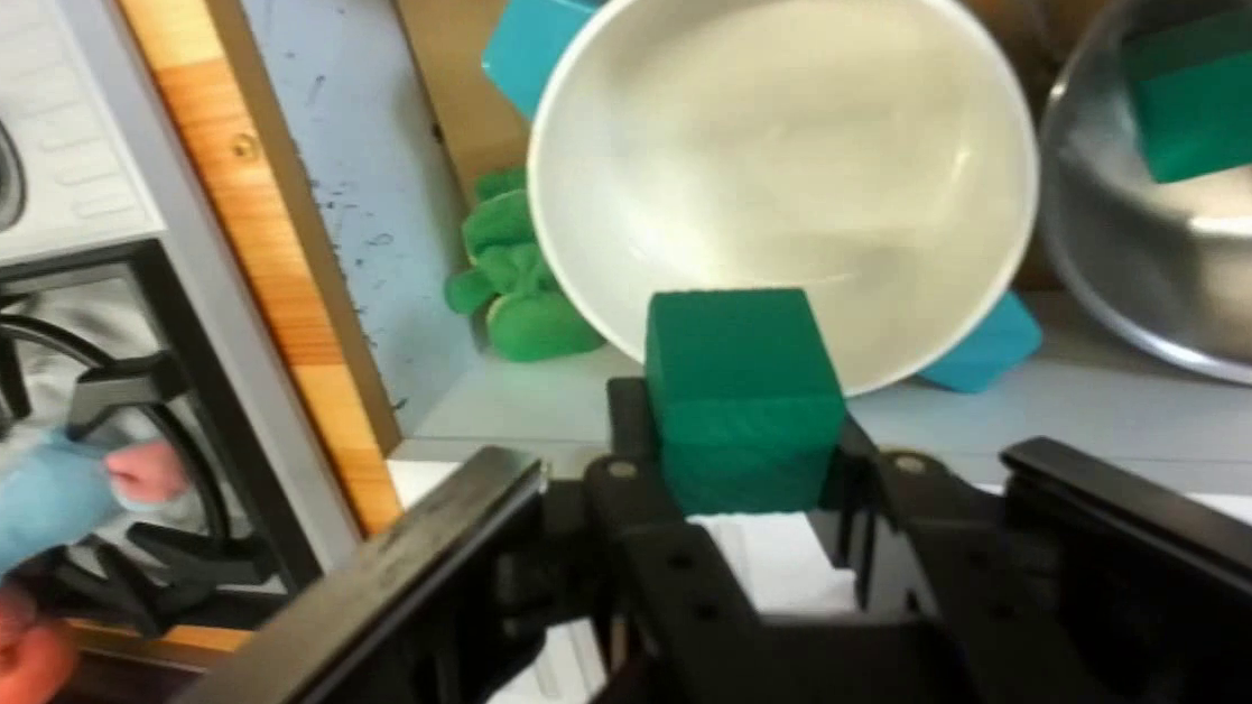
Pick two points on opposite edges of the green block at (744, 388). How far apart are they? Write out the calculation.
Physical size ≈ 4.4 cm
Opposite edges: (742, 290), (748, 513)
Apparent size = √((748 − 742)² + (513 − 290)²) = 223 px
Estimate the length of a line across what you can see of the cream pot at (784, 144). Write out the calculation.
Physical size ≈ 12.2 cm
Opposite edges: (534, 117), (1037, 202)
Apparent size = √((1037 − 534)² + (202 − 117)²) = 510 px
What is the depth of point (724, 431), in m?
0.142
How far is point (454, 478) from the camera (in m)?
0.127
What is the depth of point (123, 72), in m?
0.211
